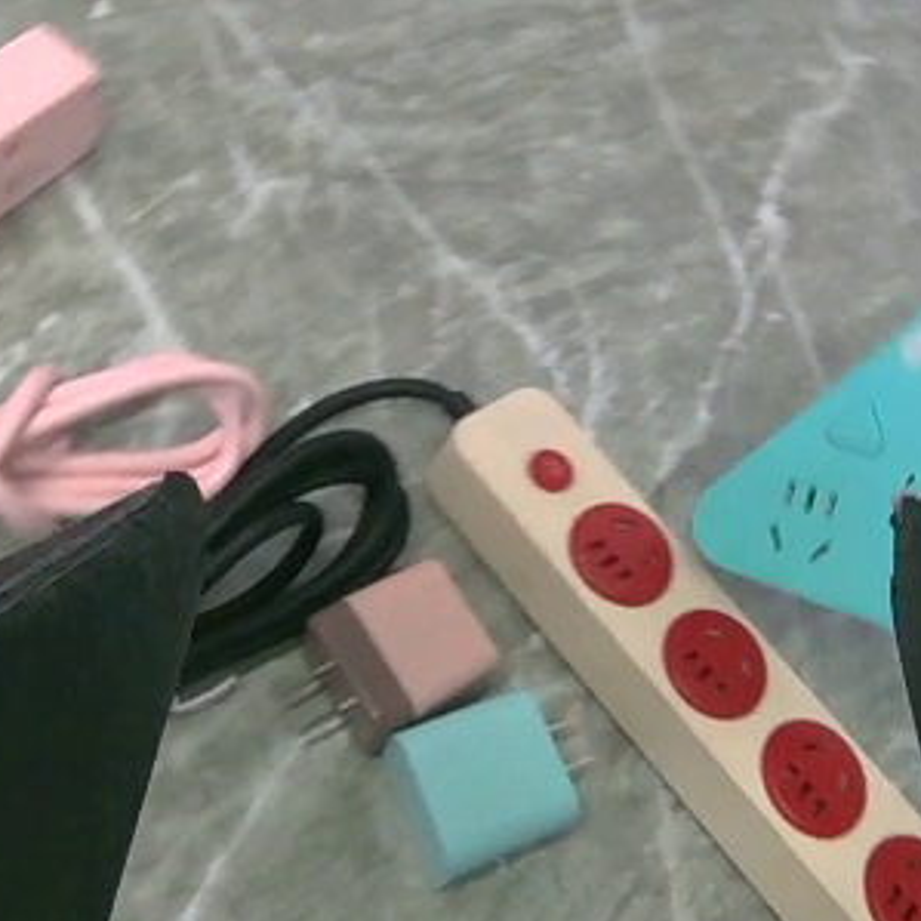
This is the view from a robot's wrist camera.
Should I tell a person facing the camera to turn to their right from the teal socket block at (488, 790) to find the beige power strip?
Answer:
no
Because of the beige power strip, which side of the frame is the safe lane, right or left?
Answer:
left
